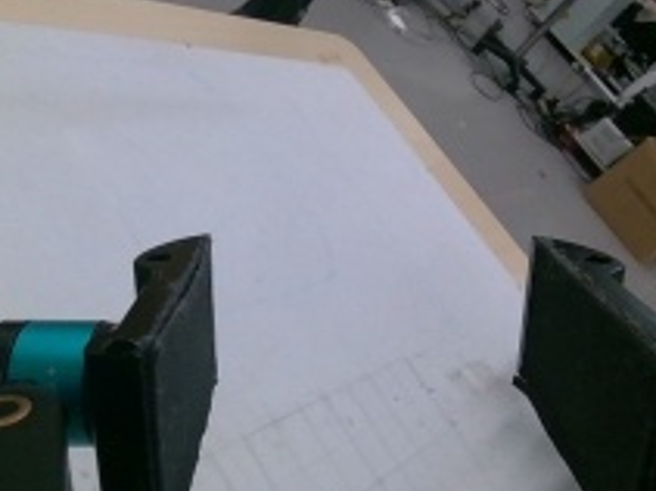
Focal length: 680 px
Hey, which is nearer the camera, point [387, 17] or point [268, 281]? Answer in a sentence.
=> I'd say point [268, 281].
Quick one: depth of point [324, 421] (inches)? Answer in a sentence.
=> I'd say 12.9 inches.
What depth would a depth sensor at the camera report for point [66, 352] (inches)? Tell me briefly.
=> 3.1 inches from the camera.
